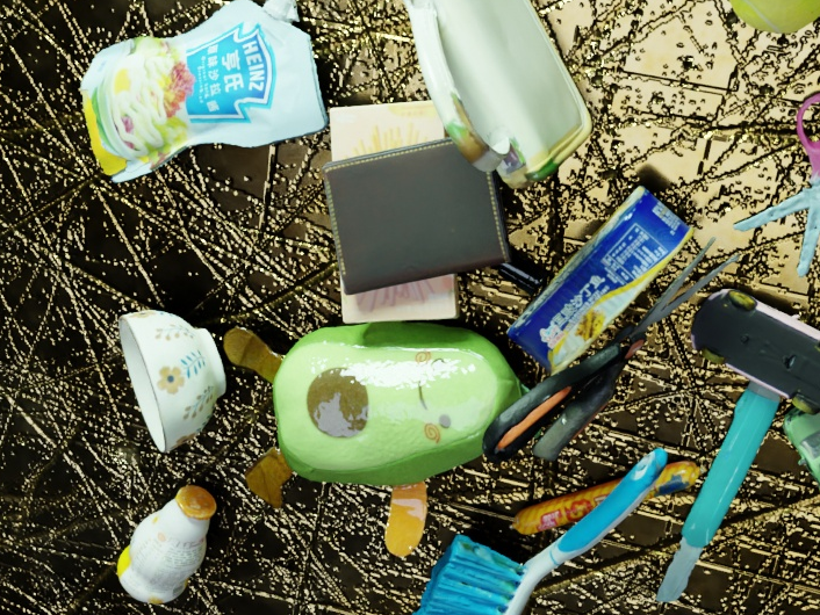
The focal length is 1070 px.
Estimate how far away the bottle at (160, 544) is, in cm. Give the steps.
Opposite edges: (207, 490), (135, 599)
Physical size across the line of sight ≈ 11.3 cm
Apparent size = sqrt((207 - 135)^2 + (599 - 490)^2) = 131 px
Distance = focal length * physical size / apparent size = 1070 * 11.3 / 131 = 92.3 cm
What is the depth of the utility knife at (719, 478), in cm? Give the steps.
Opposite edges: (765, 388), (663, 601)
Physical size across the line of sight ≈ 17.8 cm
Apparent size = sqrt((765 - 663)^2 + (601 - 388)^2) = 236 px
Distance = focal length * physical size / apparent size = 1070 * 17.8 / 236 = 80.7 cm
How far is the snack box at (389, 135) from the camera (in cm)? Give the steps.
Opposite edges: (386, 103), (400, 320)
Physical size across the line of sight ≈ 15.7 cm
Apparent size = sqrt((400 - 386)^2 + (320 - 103)^2) = 217 px
Distance = focal length * physical size / apparent size = 1070 * 15.7 / 217 = 77.4 cm
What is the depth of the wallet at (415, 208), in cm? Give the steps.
Opposite edges: (332, 229), (498, 197)
Physical size across the line of sight ≈ 11.9 cm
Apparent size = sqrt((498 - 332)^2 + (229 - 197)^2) = 169 px
Distance = focal length * physical size / apparent size = 1070 * 11.9 / 169 = 75.3 cm
